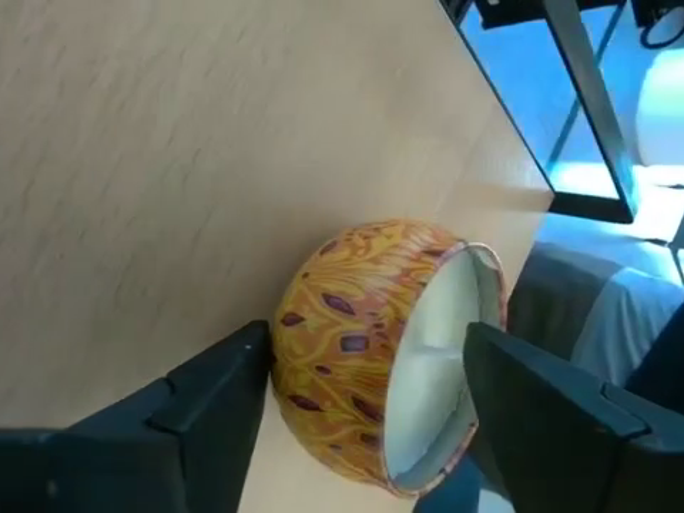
- What distance separates pixel (460, 332) from the camera?
1. 7.1 cm
2. 22.6 cm
3. 4.0 cm
4. 12.7 cm
- 4.
- Identify the one closer to the camera: pixel (466, 223) or pixel (232, 106).
1. pixel (466, 223)
2. pixel (232, 106)
- 2.
- What is the Euclidean distance between pixel (412, 402) and pixel (466, 223)?
1. 11.9 cm
2. 4.6 cm
3. 7.4 cm
- 3.
- Compute the depth of pixel (188, 74) in camera coordinates.
1. 13.3 cm
2. 9.1 cm
- 2.
- How far off is pixel (331, 389) from whoever took this picture?
1. 9.1 cm
2. 19.9 cm
- 1.
